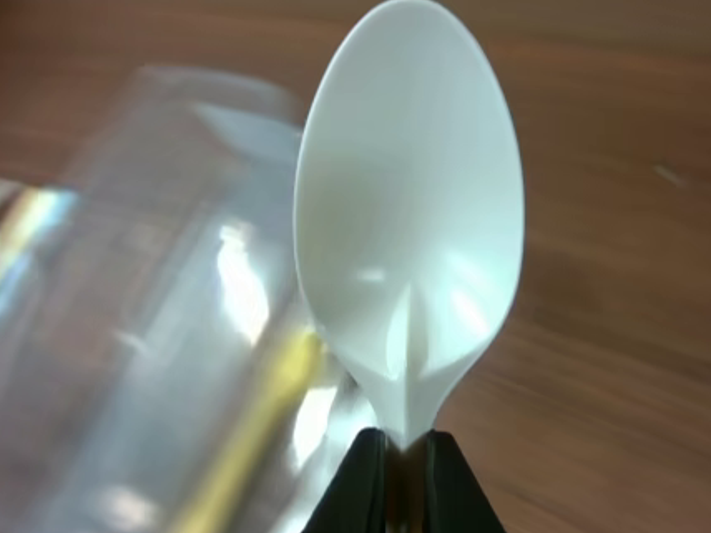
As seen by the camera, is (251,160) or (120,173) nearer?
(251,160)

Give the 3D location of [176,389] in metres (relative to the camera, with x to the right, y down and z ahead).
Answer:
(-0.129, 0.090, 0.409)

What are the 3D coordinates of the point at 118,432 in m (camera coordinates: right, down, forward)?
(-0.172, 0.121, 0.412)

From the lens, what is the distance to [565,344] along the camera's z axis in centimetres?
32.3

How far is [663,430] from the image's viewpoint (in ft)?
0.94

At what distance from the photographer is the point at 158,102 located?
0.56m

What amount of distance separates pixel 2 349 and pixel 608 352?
1.595 ft

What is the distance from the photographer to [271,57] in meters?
0.53

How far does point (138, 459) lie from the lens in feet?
1.30

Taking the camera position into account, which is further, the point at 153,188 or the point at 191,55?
the point at 191,55

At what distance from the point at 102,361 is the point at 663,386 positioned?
0.41 meters

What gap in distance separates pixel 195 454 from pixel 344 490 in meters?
0.34

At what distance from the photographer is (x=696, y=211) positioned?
0.33m

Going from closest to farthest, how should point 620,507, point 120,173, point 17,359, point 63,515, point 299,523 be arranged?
point 620,507 → point 299,523 → point 63,515 → point 17,359 → point 120,173

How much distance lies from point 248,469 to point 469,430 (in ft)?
0.48

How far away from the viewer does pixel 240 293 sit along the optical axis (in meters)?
0.42

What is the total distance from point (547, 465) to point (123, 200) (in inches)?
16.75

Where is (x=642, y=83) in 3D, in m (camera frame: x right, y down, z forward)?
(0.212, -0.136, 0.377)

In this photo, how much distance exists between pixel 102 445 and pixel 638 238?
40.4 cm

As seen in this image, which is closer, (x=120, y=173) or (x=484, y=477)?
(x=484, y=477)

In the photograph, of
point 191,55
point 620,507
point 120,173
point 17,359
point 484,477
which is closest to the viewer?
point 620,507

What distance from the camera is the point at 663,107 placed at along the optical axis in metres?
0.36

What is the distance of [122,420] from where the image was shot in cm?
41.5
